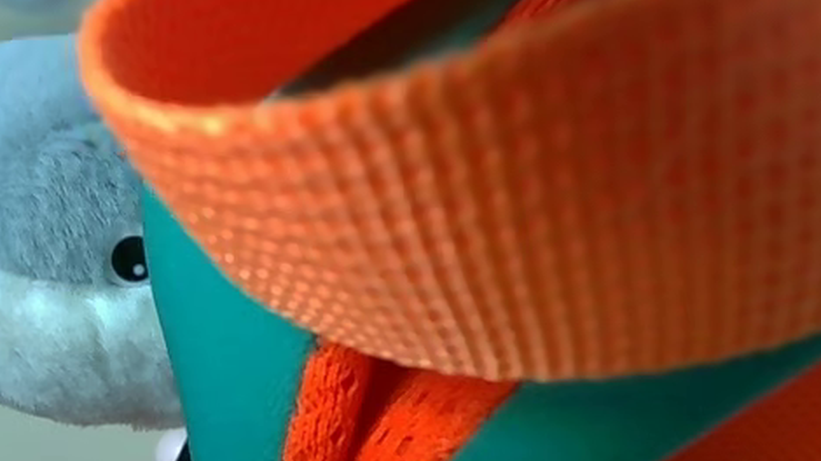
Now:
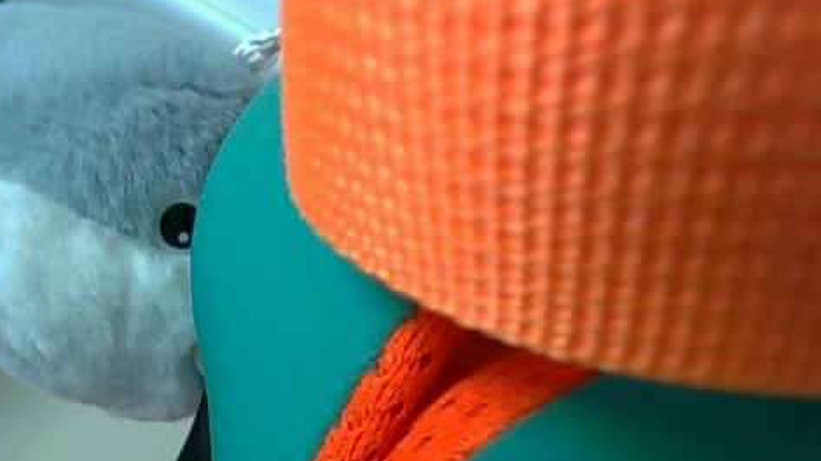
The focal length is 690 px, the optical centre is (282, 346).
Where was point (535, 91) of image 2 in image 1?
moved
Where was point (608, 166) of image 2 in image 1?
moved
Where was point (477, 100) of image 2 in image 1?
moved
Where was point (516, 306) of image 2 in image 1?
moved
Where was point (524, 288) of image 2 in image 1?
moved
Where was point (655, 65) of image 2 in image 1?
moved
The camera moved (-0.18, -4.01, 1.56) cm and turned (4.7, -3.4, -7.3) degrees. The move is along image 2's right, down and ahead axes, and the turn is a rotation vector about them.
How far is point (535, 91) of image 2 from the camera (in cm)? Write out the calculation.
In image 1: it moved, so can't triangulate
Depth ≈ 4.3 cm
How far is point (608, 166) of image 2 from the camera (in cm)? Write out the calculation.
In image 1: it moved, so can't triangulate
Depth ≈ 4.5 cm
